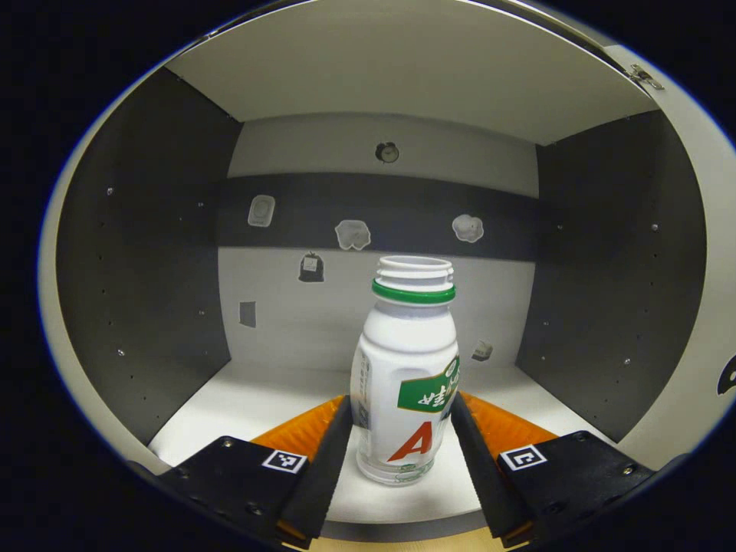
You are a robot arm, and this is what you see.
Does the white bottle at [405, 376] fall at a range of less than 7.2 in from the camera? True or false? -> true
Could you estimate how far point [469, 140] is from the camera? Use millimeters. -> Its depth is about 290 mm.
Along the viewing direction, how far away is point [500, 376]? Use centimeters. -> 33.2 cm or so.
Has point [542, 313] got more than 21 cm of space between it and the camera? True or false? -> true
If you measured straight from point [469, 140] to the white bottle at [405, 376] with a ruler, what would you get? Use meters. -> roughly 0.366 m
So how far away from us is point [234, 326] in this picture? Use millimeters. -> Depth: 349 mm.
